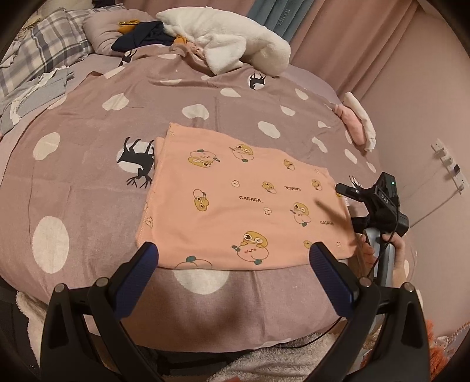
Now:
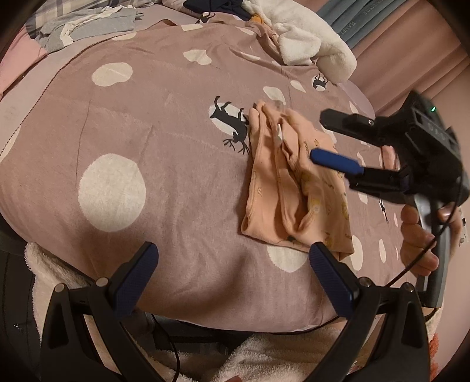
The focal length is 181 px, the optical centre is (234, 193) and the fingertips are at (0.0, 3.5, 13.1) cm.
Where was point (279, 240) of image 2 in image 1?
[177, 263]
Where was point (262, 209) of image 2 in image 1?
[153, 238]
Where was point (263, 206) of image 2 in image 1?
[155, 234]
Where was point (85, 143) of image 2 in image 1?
[32, 211]
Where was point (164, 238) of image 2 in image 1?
[84, 273]
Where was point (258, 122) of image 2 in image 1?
[160, 151]
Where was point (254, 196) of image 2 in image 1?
[142, 227]
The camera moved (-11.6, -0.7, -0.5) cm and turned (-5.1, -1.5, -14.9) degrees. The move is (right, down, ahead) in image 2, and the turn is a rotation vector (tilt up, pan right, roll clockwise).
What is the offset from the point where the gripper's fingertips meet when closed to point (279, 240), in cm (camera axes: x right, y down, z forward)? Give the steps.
Same point in image 1: (177, 263)
Lens distortion: too large to triangulate
Estimated depth ≈ 18.6 cm
Right of the camera ≈ 4.8 cm
Down from the camera ≈ 5.1 cm
Offset = (right, down, depth) - fingertips = (4.8, 5.1, 18.6) - (0.0, 3.5, 13.1) = (4.8, 1.6, 5.5) cm
Between the fingers? no
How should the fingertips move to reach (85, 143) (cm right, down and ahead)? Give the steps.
Same point in image 1: (32, 211)
Lens distortion: too large to triangulate
Estimated depth ≈ 13.1 cm
Right of the camera ≈ -15.2 cm
Down from the camera ≈ -5.0 cm
Offset = (right, down, depth) - fingertips = (-15.2, -5.0, 13.1) - (0.0, 3.5, 13.1) = (-15.2, -8.5, 0.0) cm
Between the fingers? no
